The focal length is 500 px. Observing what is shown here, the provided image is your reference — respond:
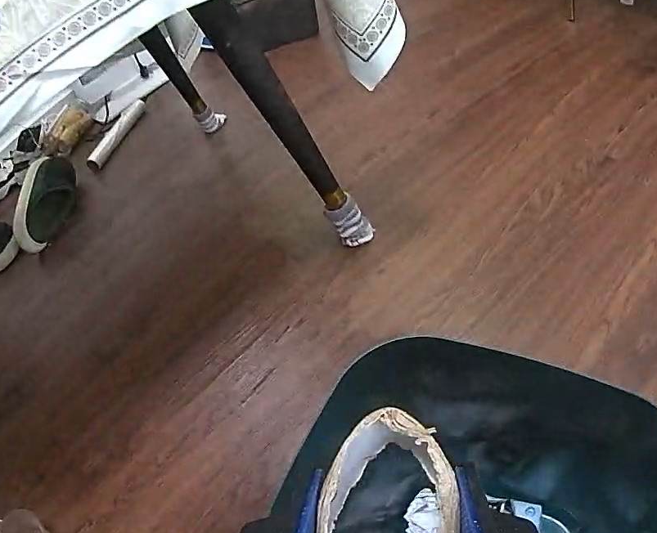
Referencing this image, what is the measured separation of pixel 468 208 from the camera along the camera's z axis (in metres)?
0.75

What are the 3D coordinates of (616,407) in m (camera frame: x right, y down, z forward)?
(0.171, 0.080, 0.255)

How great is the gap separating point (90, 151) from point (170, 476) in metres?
1.00

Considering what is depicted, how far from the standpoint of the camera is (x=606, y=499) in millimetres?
328

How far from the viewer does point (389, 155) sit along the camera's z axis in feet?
2.88

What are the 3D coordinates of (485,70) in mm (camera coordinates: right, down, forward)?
(327, -439, 1005)

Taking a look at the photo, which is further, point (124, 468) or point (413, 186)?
point (413, 186)

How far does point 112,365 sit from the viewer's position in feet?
2.45

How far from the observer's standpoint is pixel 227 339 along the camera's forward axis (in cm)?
71.1

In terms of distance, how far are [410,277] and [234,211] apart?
365 mm

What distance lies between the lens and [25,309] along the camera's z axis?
91.6 centimetres

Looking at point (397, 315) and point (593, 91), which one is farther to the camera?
point (593, 91)

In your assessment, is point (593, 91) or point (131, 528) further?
point (593, 91)

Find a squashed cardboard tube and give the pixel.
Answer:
[335, 482]

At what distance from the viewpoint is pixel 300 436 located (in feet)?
1.92

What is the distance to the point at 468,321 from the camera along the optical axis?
62.6cm

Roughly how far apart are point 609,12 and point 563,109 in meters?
0.59

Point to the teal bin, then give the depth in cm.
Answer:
(617, 449), 28.2 cm

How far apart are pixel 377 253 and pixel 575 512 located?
17.92 inches
